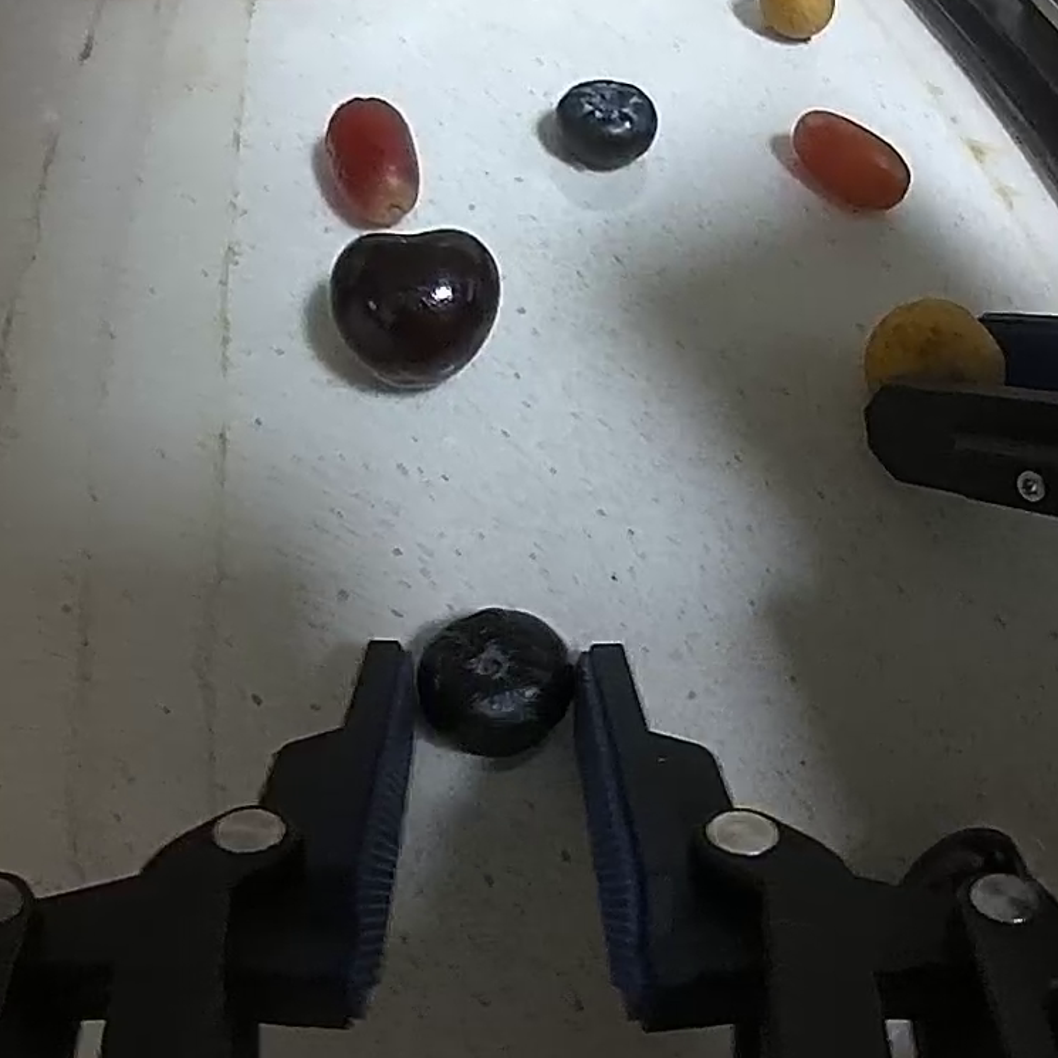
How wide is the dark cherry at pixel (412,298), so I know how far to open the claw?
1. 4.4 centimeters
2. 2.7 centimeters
2
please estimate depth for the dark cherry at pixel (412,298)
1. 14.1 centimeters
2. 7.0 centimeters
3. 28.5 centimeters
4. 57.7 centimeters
1
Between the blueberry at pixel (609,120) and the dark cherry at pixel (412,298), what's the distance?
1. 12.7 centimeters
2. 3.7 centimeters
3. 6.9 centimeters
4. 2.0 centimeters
3
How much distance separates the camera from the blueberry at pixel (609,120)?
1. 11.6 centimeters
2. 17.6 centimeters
2
